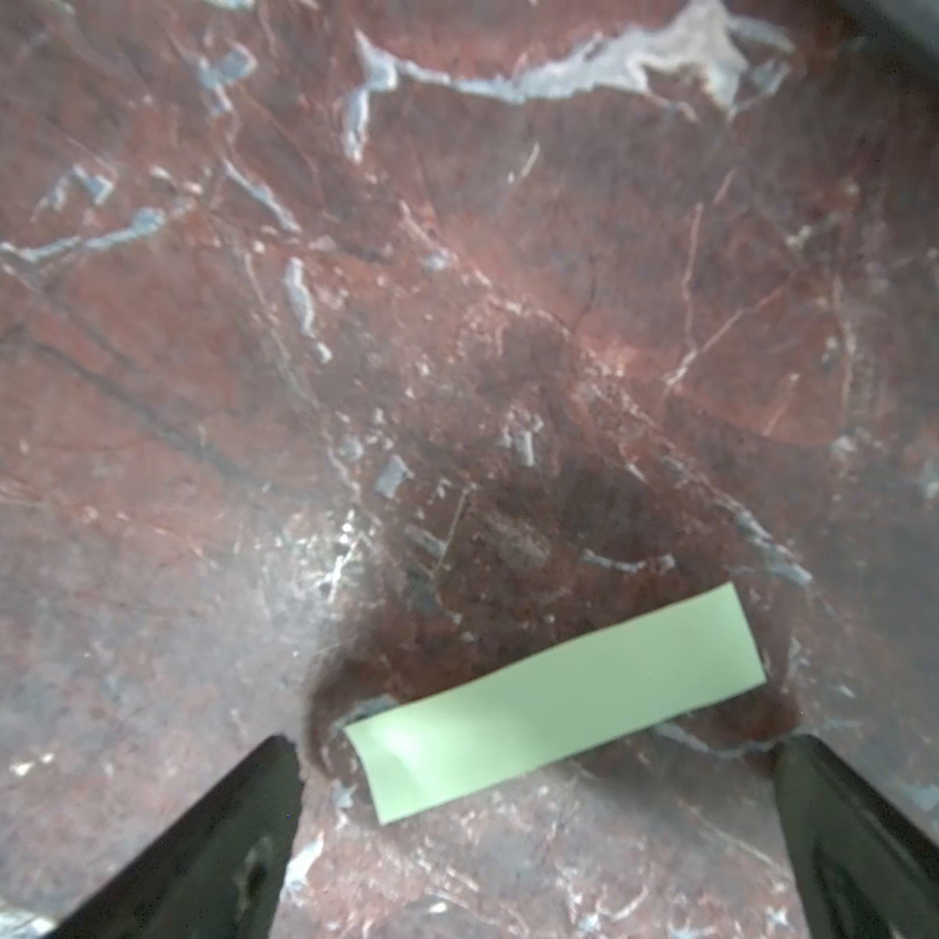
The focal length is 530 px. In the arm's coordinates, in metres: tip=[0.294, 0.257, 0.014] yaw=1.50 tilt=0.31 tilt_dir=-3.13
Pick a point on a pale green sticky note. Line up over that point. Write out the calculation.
Pale green sticky note: at (667, 663)
Where the gripper would land: (540, 749)
Gap right in the image ≈ 0.023 m
Gap up in the image ≈ 0.017 m
Image right, in the arm's axes = (cos(yaw), sin(yaw)) = (cos(1.50), sin(1.50)) = (0.071, 0.997)
Image up, in the arm's axes = (-sin(yaw), cos(yaw)) = (-0.997, 0.071)
Move = gap right × image right + gap up × image up = 0.023 × (0.071, 0.997) + 0.017 × (-0.997, 0.071) = (-0.015, 0.024) m
New position = tip + move = (0.294, 0.257) + (-0.015, 0.024) = (0.279, 0.281) m
Distance to move = √((-0.015)² + 0.024²) = 0.028 m
Already lined up (within 0.02 m)? 0.028 ≥ 0.02, so no
